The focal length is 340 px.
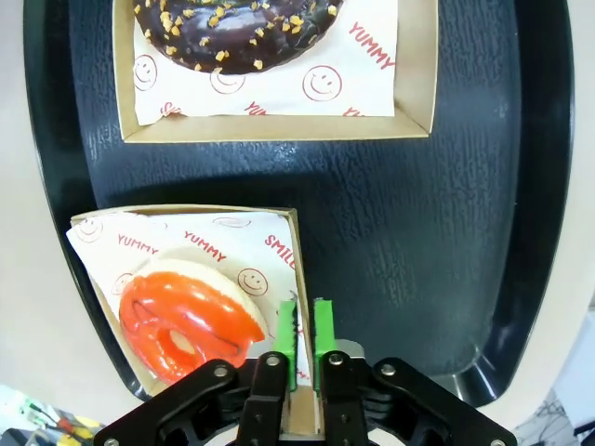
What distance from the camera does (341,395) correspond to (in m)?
0.08

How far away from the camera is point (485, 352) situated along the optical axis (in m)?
0.20

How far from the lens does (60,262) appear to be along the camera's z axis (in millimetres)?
211

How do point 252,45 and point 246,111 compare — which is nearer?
point 252,45

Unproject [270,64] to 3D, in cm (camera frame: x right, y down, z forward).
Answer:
(-1.2, -6.3, 11.8)

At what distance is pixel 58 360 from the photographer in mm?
264

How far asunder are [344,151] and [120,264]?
0.422ft

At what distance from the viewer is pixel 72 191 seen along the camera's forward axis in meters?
0.17

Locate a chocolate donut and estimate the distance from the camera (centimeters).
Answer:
(238,33), 10.6 centimeters

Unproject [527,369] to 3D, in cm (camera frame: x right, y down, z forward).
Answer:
(18.7, 11.5, 21.9)

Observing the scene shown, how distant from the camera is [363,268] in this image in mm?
185

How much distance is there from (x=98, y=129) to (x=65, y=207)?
5.0 cm

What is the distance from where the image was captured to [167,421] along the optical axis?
0.07 meters

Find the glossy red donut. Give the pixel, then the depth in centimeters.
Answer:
(186,316), 14.3 centimeters

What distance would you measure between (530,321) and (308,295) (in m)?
0.14

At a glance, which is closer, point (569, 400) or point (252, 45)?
point (252, 45)

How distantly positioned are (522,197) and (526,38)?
8.7 cm

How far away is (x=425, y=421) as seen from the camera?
0.257ft
